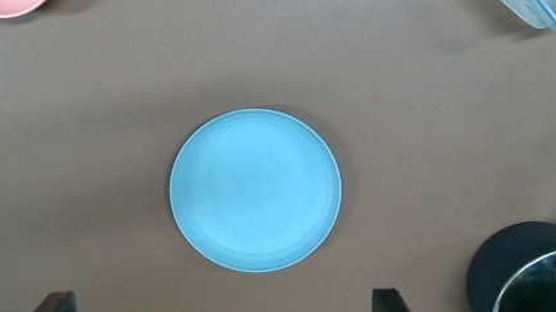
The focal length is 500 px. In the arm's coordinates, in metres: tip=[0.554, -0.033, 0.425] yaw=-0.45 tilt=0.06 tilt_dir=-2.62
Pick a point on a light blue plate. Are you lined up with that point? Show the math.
Light blue plate: at (254, 180)
Where the gripper would land: (260, 103)
Offset right in the image: about -0.008 m
Offset up in the image: about -0.093 m
Image right, in the arm's axes = (cos(yaw), sin(yaw)) = (cos(-0.45), sin(-0.45)) = (0.900, -0.435)
Image up, in the arm's axes = (-sin(yaw), cos(yaw)) = (0.435, 0.900)
Move = offset right * image right + offset up * image up = -0.008 * (0.900, -0.435) + (-0.093) * (0.435, 0.900) = (-0.048, -0.080) m
New position = tip + move = (0.554, -0.033) + (-0.048, -0.080) = (0.506, -0.113) m
Length of the move = sqrt((-0.048)^2 + (-0.080)^2) = 0.093 m
Lined up (within 0.02 m)? 0.093 >= 0.02, so no
